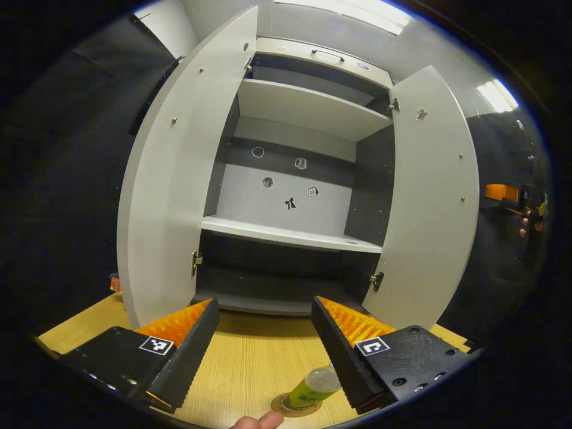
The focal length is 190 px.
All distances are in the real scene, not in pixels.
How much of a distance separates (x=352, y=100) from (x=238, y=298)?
837 millimetres

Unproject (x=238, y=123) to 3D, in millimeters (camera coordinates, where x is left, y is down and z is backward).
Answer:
(162, -375, -597)

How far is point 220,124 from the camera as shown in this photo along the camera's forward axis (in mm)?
332

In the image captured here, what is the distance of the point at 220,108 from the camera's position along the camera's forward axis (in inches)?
11.50

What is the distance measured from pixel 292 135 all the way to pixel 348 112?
23.0 cm

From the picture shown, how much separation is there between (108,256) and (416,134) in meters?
1.141

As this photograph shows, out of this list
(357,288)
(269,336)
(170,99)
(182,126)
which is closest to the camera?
(170,99)

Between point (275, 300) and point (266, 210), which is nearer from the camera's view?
point (275, 300)

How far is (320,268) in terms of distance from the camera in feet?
2.216

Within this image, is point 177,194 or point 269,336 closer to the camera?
point 177,194

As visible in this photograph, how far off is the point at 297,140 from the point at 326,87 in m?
0.265

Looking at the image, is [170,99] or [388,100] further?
[388,100]

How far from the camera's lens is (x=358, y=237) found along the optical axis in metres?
0.597

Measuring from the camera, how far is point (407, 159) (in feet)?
1.286

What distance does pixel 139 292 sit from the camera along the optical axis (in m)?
0.137

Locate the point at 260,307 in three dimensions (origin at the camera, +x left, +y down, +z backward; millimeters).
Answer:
(54, 243, -388)

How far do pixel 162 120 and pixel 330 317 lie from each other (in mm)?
232

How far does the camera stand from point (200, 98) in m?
0.190

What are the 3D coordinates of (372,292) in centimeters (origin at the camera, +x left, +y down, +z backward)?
(-23.1, 22.7, -42.5)

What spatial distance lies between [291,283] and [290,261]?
0.105 meters

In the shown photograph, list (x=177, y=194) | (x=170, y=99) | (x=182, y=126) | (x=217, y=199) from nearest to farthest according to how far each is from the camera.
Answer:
(x=170, y=99), (x=182, y=126), (x=177, y=194), (x=217, y=199)

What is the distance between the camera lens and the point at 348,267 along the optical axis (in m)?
0.586

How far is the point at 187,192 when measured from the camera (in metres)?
0.253
